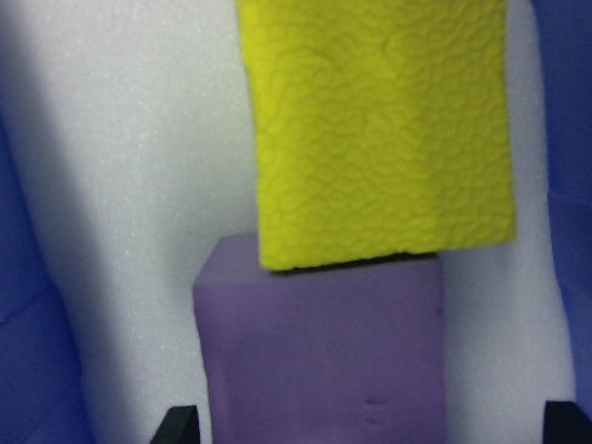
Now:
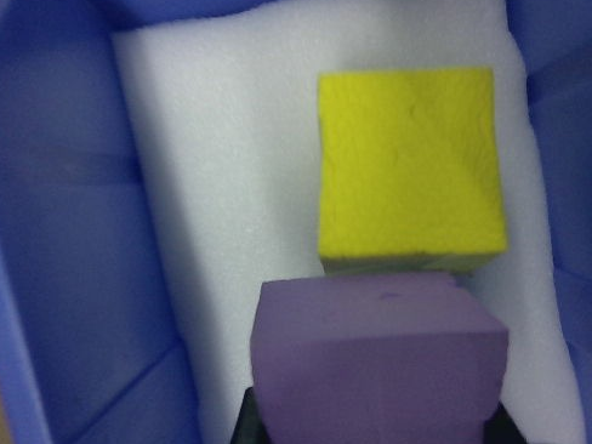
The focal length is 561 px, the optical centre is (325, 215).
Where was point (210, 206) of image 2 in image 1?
[86, 102]
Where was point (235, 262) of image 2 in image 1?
[126, 182]
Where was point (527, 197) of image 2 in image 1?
[519, 94]
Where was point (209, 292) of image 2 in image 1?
[90, 223]
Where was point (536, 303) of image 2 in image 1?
[524, 236]
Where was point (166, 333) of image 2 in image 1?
[27, 278]
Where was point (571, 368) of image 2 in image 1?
[564, 316]
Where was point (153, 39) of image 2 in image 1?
out of view
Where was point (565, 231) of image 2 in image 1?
[572, 137]
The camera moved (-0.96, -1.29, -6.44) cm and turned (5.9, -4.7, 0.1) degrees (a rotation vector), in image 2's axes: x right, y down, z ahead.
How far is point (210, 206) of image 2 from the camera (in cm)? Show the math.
Same point in image 1: (86, 102)
Lens distortion: small
With the camera's turn undone = (86, 102) rotated by (-5.9, 4.7, -0.1) degrees = (142, 164)
Disparity in x = 142 - 210 = -68 px
Pixels from centre = 142 - 325 = -183 px
Depth = (focal length * move right - pixels from centre * move ahead) / disparity = (561 * (-0.96) - (-183) * (-6.44)) / (-68) = (-538.56 - 1178.52) / (-68) = -1717.08 / (-68) = 25.3 cm
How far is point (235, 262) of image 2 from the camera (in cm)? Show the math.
Same point in image 1: (126, 182)
Lens distortion: small
With the camera's turn undone = (126, 182) rotated by (-5.9, 4.7, -0.1) degrees = (177, 240)
Disparity in x = 177 - 235 = -58 px
Pixels from centre = 177 - 325 = -148 px
Depth = (focal length * move right - pixels from centre * move ahead) / disparity = (561 * (-0.96) - (-148) * (-6.44)) / (-58) = (-538.56 - 953.12) / (-58) = -1491.68 / (-58) = 25.7 cm
